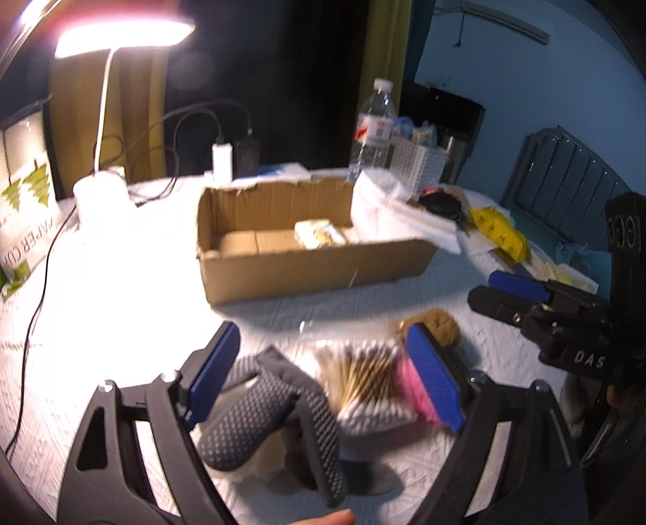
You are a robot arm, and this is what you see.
Which object lies further away from the lens, the point at [415, 348] or the point at [450, 294]? Return JSON.
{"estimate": "point at [450, 294]"}
Which object lies further away from the lens, the point at [494, 225] or the point at [506, 364]? Return JSON.
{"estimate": "point at [494, 225]"}
Which object lies further away from the lens, the point at [291, 336] or the point at [215, 87]? Return JSON.
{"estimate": "point at [215, 87]"}
Q: distance between the point at [347, 271] and the point at [291, 336] in m? Return JSON.
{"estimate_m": 0.082}
What's the as-the-crow-flies distance from the point at [415, 348] to the point at [450, 294] in m? Return JSON.
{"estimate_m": 0.218}
depth from camera for the point at [347, 271]
Answer in m. Return JSON.
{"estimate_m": 0.239}
For the log: distance between the point at [215, 87] and the point at [494, 225] in m? Return JSON.
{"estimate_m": 0.834}
